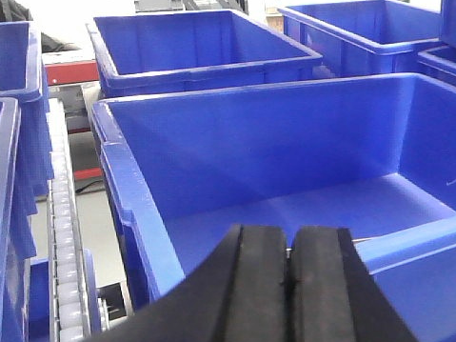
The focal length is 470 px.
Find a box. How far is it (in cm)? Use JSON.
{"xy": [195, 45], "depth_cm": 109.7}
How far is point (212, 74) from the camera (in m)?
0.703
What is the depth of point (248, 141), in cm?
63.3
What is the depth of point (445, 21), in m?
0.868
